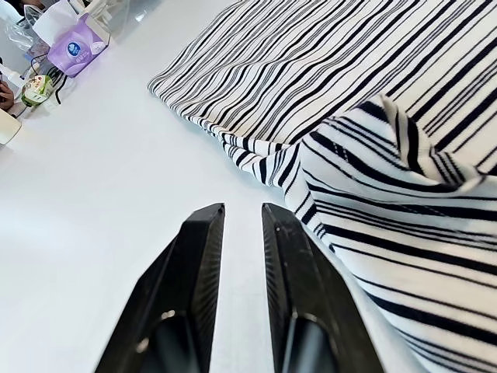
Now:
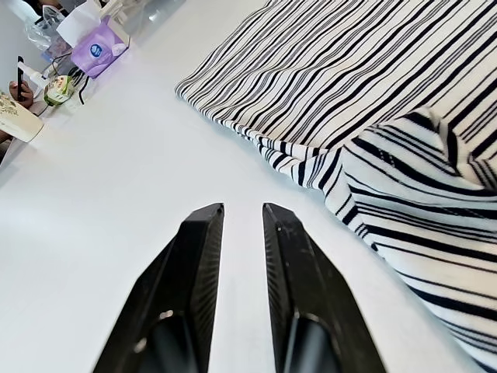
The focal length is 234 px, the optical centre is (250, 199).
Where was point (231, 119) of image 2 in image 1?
[200, 115]
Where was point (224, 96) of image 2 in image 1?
[195, 92]
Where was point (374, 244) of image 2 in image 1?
[331, 245]
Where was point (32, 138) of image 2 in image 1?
[9, 140]
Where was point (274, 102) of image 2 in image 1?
[243, 96]
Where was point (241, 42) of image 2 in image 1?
[214, 37]
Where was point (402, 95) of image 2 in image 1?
[368, 88]
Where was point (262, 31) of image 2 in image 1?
[236, 25]
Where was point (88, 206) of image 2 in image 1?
[57, 208]
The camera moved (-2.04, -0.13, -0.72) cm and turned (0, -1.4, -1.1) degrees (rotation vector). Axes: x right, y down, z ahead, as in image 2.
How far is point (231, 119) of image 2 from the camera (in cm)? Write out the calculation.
In image 1: (200, 115)
Lens distortion: small
Corrected for the turn = (200, 115) rotated by (0, 1.4, 1.1) degrees = (208, 115)
Shift in x = 208 - 231 = -23 px
Pixels from centre = 208 - 250 = -42 px
Depth = (focal length · move right - pixels from centre · move ahead) / shift = (234 · (-2.04) - (-42) · (-0.72)) / (-23) = (-477.36 - 30.24) / (-23) = -507.6 / (-23) = 22.1 cm
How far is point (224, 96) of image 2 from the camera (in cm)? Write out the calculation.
In image 1: (195, 92)
Lens distortion: small
Corrected for the turn = (195, 92) rotated by (0, 1.4, 1.1) degrees = (203, 92)
Shift in x = 203 - 224 = -21 px
Pixels from centre = 203 - 250 = -47 px
Depth = (focal length · move right - pixels from centre · move ahead) / shift = (234 · (-2.04) - (-47) · (-0.72)) / (-21) = (-477.36 - 33.84) / (-21) = -511.2 / (-21) = 24.3 cm
